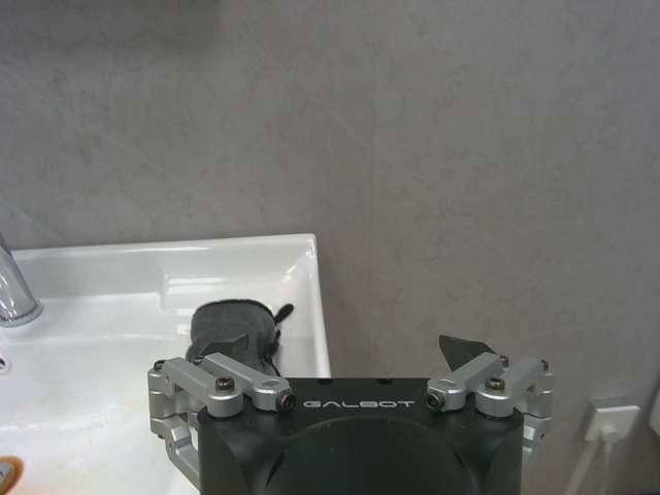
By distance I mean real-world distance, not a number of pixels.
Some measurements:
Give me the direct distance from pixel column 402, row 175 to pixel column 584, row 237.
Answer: 33.2cm
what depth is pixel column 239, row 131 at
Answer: 53.3cm
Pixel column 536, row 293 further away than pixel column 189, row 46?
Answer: yes
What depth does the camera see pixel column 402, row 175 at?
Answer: 58.1cm
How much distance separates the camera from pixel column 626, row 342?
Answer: 75.8cm
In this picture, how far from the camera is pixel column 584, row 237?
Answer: 65.2cm
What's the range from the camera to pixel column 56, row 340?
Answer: 50.1cm
